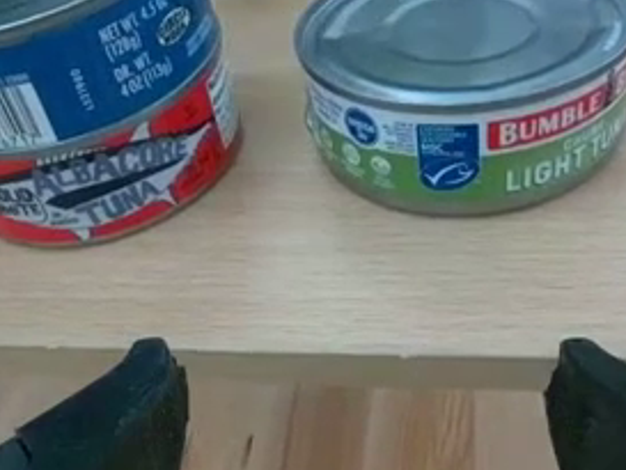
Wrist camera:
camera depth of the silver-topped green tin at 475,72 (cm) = 16.6
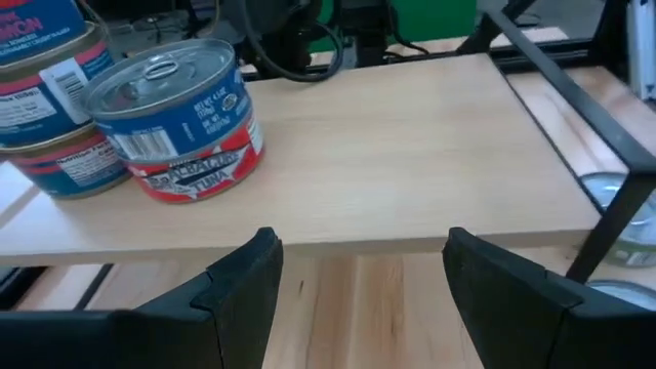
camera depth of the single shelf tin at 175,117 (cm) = 15.3
